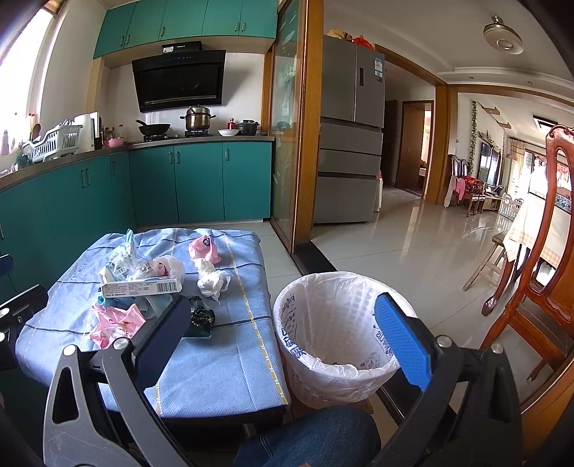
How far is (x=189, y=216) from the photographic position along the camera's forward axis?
1.846 m

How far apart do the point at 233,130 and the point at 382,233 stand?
168.1 cm

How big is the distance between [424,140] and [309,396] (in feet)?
17.955

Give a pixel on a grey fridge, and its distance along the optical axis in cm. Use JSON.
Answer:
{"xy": [349, 143], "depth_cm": 181.0}

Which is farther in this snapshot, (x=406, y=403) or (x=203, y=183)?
(x=203, y=183)

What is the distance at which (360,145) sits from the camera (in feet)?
6.036

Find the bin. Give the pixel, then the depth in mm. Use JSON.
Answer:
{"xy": [337, 333], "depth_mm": 521}

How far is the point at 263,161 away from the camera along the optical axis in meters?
1.843

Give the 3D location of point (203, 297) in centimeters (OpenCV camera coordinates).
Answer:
(-15.1, 12.0, 37.9)

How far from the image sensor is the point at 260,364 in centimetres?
26.3

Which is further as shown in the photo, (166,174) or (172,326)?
(166,174)

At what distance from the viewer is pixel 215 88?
175.9 centimetres

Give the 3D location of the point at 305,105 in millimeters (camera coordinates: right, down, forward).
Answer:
(131, -776, 1188)

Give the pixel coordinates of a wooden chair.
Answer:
[561, 290]

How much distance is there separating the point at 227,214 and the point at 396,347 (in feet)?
6.430

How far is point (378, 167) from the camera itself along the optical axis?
198.4 centimetres

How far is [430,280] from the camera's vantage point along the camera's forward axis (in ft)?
4.272

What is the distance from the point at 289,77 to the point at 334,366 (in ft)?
5.735

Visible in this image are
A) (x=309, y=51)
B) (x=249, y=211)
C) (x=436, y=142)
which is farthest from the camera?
(x=436, y=142)

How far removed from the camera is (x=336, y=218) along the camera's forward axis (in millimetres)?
2090

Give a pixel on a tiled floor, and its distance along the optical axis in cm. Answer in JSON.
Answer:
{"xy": [413, 244], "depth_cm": 181.9}
